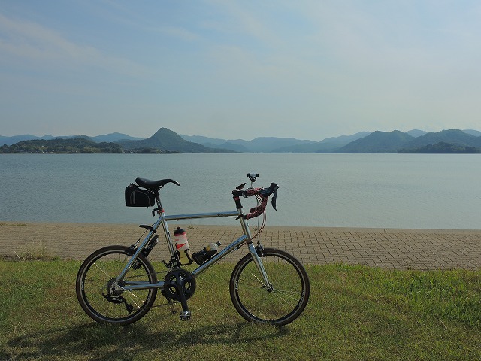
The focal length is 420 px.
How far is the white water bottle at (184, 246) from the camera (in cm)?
378.5
